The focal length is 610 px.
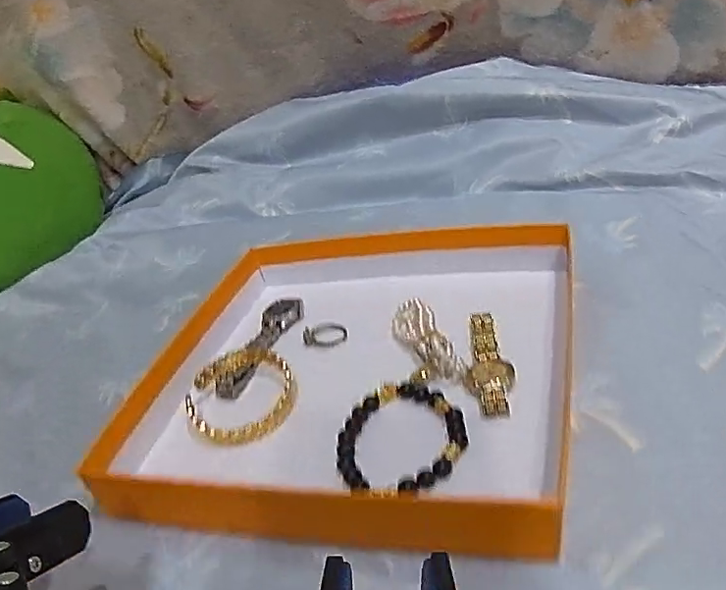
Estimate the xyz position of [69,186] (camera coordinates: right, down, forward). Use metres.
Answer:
(-0.338, -0.141, 0.646)

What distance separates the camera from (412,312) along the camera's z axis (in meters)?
0.329

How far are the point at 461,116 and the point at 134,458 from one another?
0.374 metres

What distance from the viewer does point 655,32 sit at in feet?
1.587

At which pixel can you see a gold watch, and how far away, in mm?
(488, 360), 282 mm

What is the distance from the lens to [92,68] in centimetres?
62.4

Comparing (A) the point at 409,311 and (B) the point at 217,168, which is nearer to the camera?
(A) the point at 409,311

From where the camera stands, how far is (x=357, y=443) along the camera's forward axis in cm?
26.5

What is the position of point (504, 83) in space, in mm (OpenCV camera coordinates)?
(116, -183, 487)

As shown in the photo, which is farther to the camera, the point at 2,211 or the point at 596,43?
the point at 2,211

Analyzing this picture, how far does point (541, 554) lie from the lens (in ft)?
0.612

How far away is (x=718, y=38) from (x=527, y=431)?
1.524 feet

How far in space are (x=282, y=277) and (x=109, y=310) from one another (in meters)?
0.161

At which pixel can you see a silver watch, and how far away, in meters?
(275,328), 0.360 meters

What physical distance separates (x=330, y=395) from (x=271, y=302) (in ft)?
0.378

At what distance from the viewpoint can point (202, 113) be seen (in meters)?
0.649

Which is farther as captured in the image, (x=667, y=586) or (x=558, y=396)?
(x=558, y=396)

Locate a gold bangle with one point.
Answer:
(243, 403)

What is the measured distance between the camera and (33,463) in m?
0.311

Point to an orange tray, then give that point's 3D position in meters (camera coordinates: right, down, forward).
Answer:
[323, 520], at (-0.015, 0.081, 0.208)

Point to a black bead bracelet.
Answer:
(403, 436)

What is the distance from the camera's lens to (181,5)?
0.565 metres

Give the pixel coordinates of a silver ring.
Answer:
(323,332)
